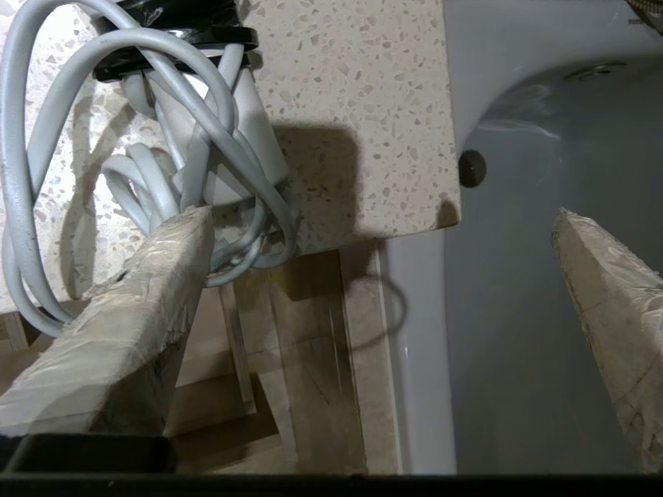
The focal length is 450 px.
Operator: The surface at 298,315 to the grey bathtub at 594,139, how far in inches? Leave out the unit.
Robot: 25.7
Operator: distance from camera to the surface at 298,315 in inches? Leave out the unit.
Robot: 29.3
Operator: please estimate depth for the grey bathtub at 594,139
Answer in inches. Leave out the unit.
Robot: 32.7
